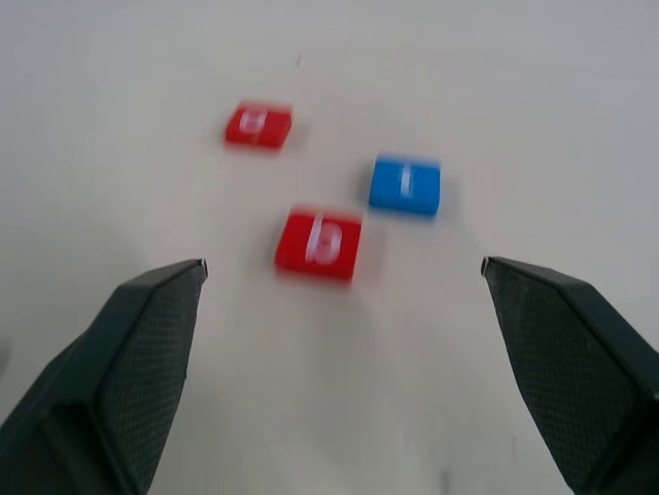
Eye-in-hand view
Q1. the depth at the surface at (284, 376)?
A: 76.3 cm
B: 22.7 cm
C: 41.6 cm
D: 12.4 cm
A1. D

Q2. farther from camera: the surface at (143, 476) than the surface at (282, 269)?
A: No
B: Yes
A2. A

Q3. Range to the surface at (72, 356)?
A: 3.7 cm
B: 6.1 cm
A3. B

Q4. how far apart the surface at (72, 356) and the surface at (282, 269)
A: 6.3 cm
B: 10.3 cm
C: 16.6 cm
D: 27.0 cm
A4. B

Q5. Compute the depth of the surface at (130, 306) in camera coordinates.
A: 7.0 cm
B: 3.5 cm
A5. A

Q6. Give me the depth of the surface at (300, 287).
A: 7.9 cm
B: 5.6 cm
C: 15.9 cm
D: 11.2 cm
A6. C

Q7. What depth does the camera see the surface at (552, 449) at?
A: 7.4 cm
B: 4.6 cm
A7. A

